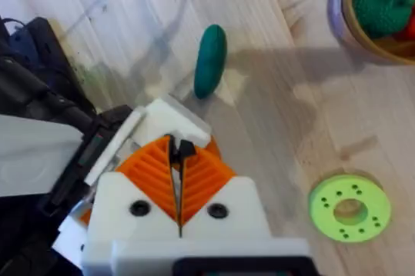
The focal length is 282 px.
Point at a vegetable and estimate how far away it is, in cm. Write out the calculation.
Position in the image: (211, 57)
Opposite edges: (204, 98), (217, 24)
Span in the image = sqrt((217 - 204)^2 + (98 - 24)^2) = 75 px
Physical span ≈ 8.9 cm
Depth = focal length * physical span / span in the image = 282 * 8.9 / 75 = 33.5 cm
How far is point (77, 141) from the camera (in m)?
0.212
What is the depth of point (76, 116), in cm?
23.0
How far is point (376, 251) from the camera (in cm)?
37.1
